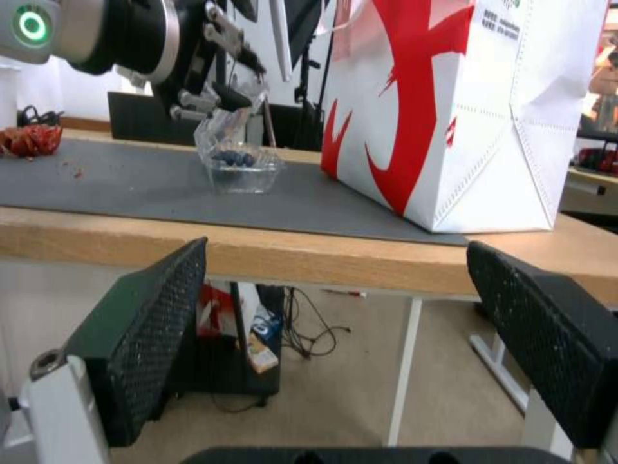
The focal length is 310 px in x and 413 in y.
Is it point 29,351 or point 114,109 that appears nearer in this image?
point 114,109

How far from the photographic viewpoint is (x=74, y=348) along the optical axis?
0.07 m

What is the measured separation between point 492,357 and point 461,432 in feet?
1.73

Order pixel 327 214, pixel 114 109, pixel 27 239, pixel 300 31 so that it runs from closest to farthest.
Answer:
pixel 27 239 < pixel 327 214 < pixel 114 109 < pixel 300 31

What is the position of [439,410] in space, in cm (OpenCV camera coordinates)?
(55.0, 56.3, 132.0)

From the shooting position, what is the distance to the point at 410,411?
4.257 feet

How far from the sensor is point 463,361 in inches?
64.06

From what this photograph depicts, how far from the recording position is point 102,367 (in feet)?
0.22

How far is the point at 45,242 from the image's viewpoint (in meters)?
0.28

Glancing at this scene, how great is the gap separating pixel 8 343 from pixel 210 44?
118.9cm

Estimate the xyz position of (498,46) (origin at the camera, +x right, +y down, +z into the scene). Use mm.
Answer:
(217, -164, 355)

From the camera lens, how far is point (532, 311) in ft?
0.29

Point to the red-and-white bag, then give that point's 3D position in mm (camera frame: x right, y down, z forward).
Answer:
(438, 116), at (151, -104, 363)

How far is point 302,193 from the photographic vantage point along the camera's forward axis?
1.566ft

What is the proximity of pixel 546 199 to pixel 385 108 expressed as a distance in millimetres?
268

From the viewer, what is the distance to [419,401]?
135.2 cm

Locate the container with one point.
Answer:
[241, 168]

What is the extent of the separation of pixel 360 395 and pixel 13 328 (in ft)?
4.17

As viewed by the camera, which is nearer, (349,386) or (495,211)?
(495,211)
